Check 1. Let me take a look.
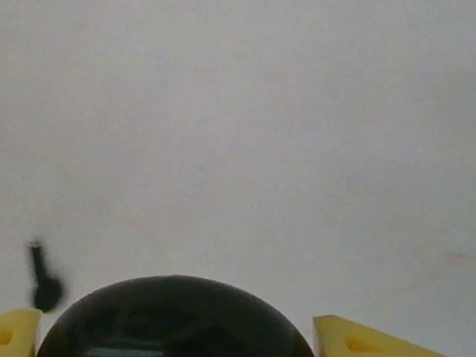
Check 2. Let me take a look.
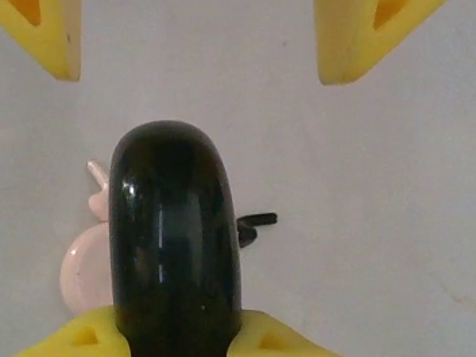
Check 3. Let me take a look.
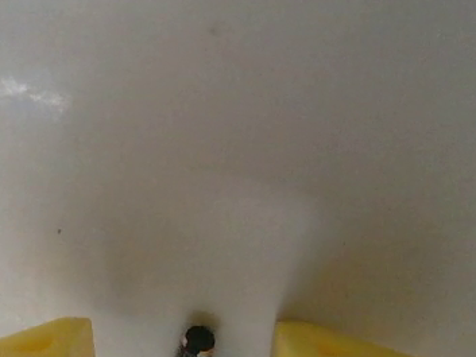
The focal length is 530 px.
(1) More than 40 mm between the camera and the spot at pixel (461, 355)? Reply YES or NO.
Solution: YES
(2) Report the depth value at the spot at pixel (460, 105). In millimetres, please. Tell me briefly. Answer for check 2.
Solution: Estimated at 360 mm.
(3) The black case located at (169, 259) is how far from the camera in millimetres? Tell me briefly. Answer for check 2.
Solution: Depth: 75 mm.
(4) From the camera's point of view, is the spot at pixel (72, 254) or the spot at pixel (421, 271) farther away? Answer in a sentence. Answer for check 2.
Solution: The spot at pixel (421, 271) is more distant.
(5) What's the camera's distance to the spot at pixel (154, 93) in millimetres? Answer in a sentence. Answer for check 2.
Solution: It's roughly 277 mm from the lens.
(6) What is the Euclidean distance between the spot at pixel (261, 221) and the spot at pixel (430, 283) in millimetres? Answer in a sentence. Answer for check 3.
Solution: The distance is about 26 mm.
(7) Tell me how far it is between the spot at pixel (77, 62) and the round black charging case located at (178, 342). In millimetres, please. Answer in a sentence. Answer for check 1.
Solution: My estimate is 172 mm.
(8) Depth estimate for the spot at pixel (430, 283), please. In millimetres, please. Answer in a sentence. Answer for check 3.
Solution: The spot at pixel (430, 283) sits about 81 mm away.
